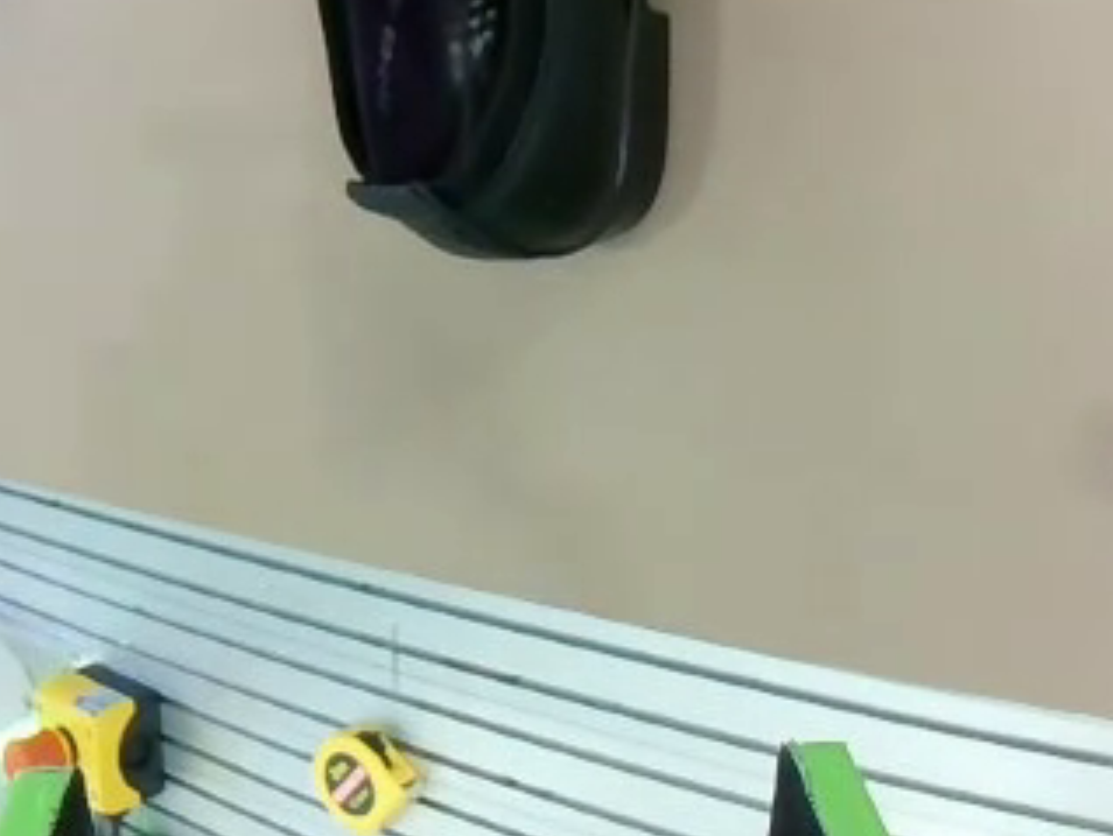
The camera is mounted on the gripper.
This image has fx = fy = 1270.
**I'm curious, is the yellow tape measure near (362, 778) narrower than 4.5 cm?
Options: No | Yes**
No

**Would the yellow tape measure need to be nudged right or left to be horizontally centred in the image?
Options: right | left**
right

